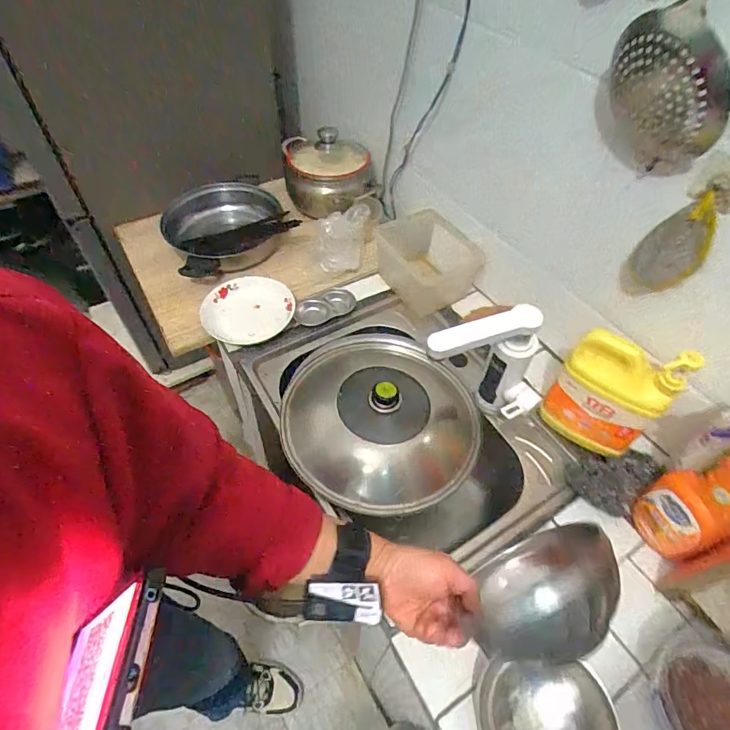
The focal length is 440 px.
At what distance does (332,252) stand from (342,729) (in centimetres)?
116.7

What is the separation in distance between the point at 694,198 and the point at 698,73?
0.15m

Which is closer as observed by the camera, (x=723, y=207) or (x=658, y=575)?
(x=723, y=207)

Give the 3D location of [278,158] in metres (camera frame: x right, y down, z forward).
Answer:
(-0.208, -0.499, 1.075)

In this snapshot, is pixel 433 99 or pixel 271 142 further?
pixel 271 142

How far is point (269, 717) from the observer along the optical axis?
3.567 feet

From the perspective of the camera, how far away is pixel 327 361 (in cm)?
84.7

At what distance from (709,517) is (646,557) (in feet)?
0.41

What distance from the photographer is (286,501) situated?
426mm

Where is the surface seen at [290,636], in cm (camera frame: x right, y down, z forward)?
(-20.5, 74.4, 122.0)

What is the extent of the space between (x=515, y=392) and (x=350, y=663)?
91.2 cm

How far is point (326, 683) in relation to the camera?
1.17m

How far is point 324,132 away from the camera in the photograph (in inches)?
40.19

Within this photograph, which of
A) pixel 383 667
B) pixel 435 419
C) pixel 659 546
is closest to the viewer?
pixel 659 546

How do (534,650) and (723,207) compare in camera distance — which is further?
(723,207)

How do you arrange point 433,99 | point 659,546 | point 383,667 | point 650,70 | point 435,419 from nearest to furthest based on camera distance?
1. point 650,70
2. point 659,546
3. point 435,419
4. point 433,99
5. point 383,667

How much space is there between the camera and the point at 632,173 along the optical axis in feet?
2.02

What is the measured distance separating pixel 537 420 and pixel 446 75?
0.68 m

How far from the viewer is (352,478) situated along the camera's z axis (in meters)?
0.76

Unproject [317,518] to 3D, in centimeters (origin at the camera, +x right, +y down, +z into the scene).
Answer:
(-4.6, 14.6, 42.6)

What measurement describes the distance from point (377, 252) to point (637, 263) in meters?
0.53

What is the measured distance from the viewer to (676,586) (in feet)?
2.02

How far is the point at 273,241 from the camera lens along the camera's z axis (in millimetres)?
1025
